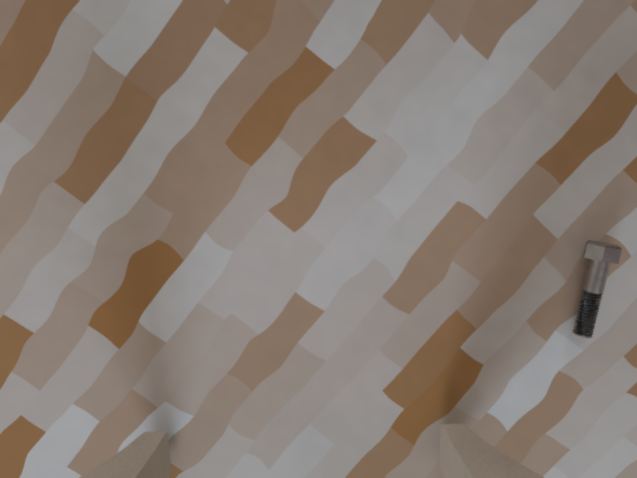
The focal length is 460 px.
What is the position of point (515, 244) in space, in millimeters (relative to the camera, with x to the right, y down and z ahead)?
(53, 1, 124)

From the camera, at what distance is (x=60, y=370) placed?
0.128m

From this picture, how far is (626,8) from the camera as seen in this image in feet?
0.372

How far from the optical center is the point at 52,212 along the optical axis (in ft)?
0.392

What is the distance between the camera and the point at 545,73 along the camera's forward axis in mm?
116

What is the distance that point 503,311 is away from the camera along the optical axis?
12.8cm

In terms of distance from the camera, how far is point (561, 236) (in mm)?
124

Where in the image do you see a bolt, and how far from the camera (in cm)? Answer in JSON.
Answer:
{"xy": [594, 284], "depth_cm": 12.1}

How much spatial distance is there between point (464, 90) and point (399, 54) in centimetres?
1.9

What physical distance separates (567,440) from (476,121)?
9.8 centimetres

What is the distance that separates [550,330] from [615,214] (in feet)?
0.117

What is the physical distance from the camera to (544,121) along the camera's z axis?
11.8 cm

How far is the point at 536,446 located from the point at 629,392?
0.031m

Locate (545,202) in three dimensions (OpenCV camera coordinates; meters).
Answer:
(0.061, -0.010, 0.122)

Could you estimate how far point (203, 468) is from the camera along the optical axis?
135mm
